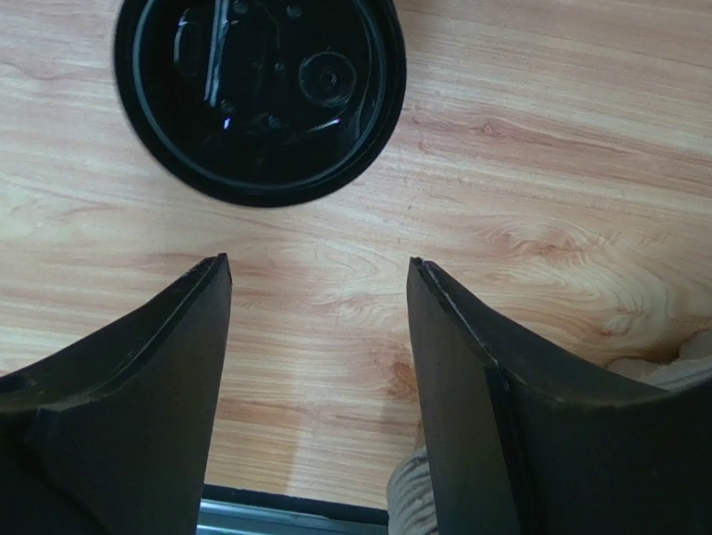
Should the end effector go left or right so it's aligned with the round black lid? Answer: Left.
Give the along-axis distance from the fingertip plane to the round black lid. Measure in cm. Answer: ~7.8 cm.
